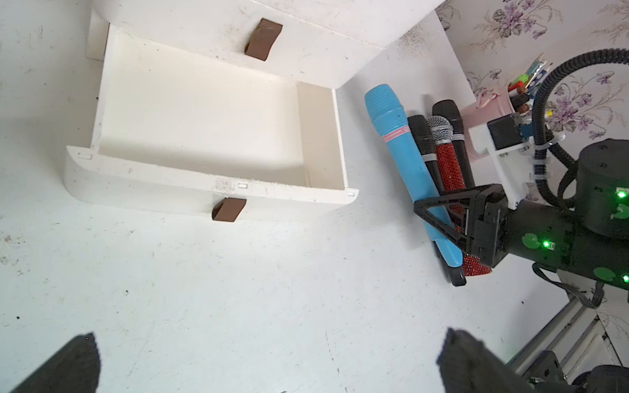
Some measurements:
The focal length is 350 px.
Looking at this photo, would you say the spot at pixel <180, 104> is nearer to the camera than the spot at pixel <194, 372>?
No.
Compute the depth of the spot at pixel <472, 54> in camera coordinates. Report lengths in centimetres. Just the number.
83.0
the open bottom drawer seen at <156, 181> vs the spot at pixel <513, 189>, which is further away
spot at pixel <513, 189>
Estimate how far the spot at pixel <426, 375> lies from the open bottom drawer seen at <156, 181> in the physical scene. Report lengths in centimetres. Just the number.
39.0
